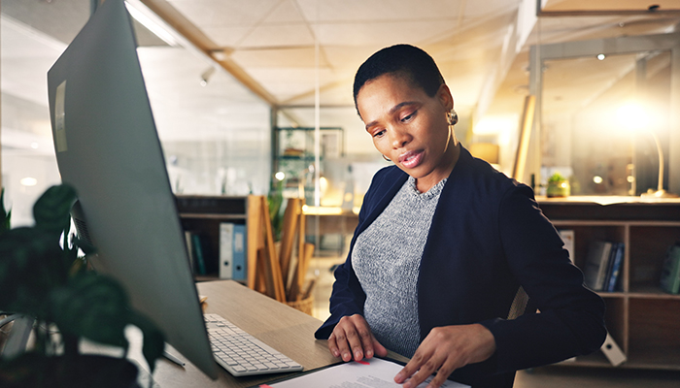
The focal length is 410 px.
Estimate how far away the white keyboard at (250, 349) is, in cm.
73.7
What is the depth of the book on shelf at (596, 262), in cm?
272.9
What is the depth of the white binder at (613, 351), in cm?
258.4
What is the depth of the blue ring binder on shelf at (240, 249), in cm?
285.4
